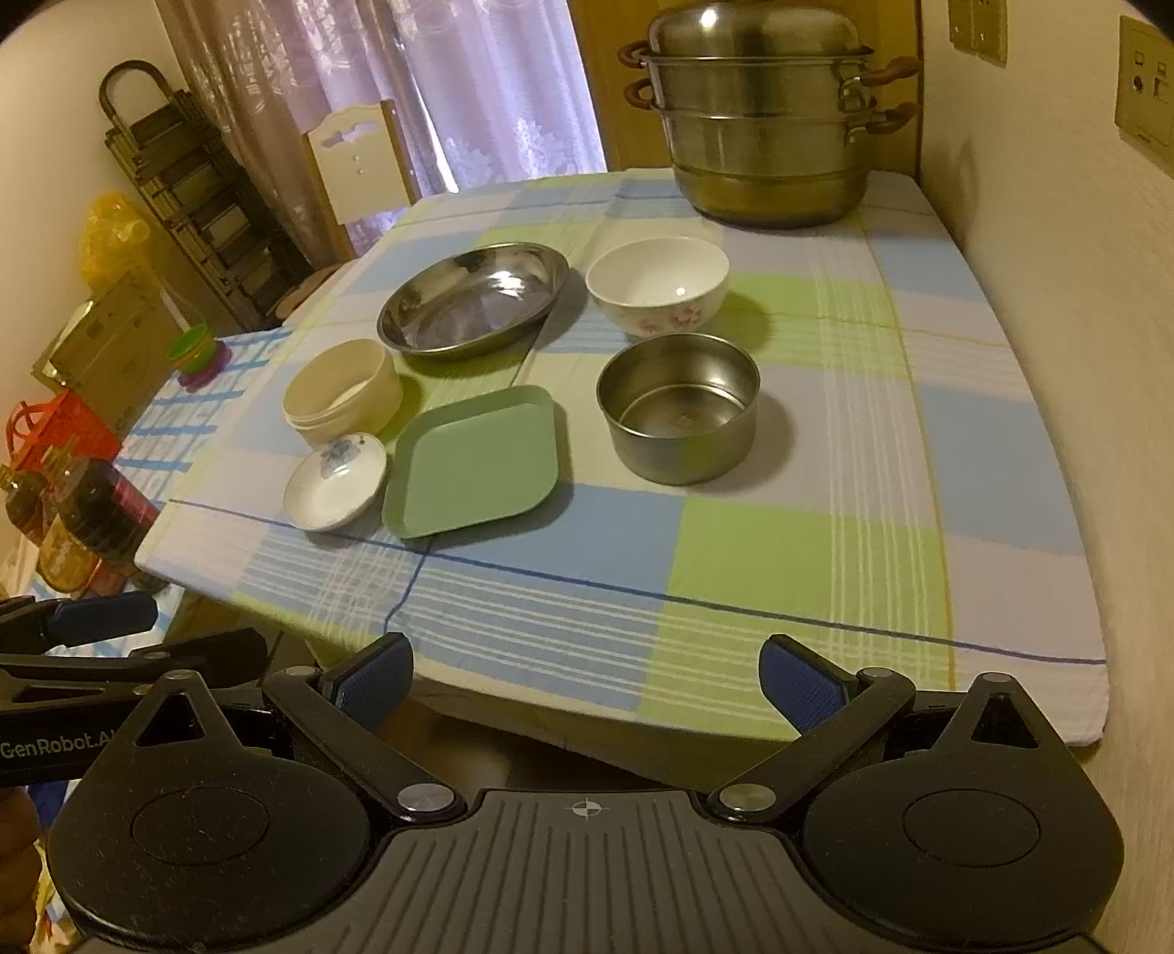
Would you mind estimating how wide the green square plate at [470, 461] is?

13.9 centimetres

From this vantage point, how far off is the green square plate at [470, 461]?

43.0 centimetres

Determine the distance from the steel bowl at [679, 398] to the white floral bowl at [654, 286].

13.8 centimetres

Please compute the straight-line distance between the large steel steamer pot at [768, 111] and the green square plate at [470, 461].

47.0 centimetres

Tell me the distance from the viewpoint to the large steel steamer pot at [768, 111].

43.8 centimetres

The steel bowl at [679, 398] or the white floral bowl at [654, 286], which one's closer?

the steel bowl

